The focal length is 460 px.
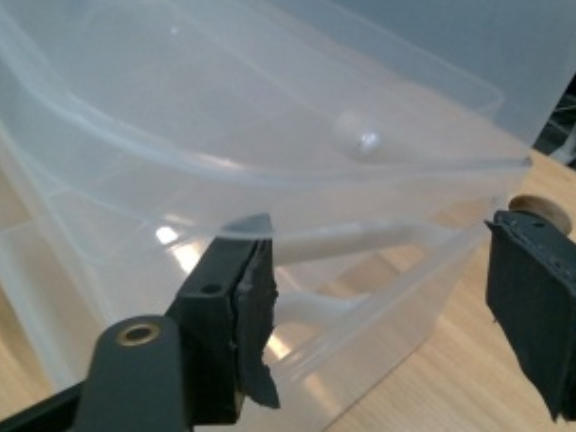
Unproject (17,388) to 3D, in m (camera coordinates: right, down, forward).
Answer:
(-0.125, 0.081, 0.231)

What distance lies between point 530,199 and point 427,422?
215 mm

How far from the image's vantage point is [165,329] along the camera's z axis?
0.226 ft

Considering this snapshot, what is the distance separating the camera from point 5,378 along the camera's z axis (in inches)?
9.24

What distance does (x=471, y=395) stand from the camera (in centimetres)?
23.0

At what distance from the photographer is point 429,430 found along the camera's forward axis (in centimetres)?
21.7

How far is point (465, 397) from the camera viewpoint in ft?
0.752

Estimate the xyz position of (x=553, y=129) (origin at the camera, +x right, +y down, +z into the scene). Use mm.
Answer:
(1027, -335, 1658)

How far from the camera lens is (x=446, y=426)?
21.9 cm

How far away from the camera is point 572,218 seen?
33.4 cm

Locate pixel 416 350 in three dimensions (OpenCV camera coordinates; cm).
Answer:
(7.2, 7.5, 24.8)

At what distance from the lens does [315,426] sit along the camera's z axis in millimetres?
210

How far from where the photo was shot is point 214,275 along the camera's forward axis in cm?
7.8

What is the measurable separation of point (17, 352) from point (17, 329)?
0.014 m
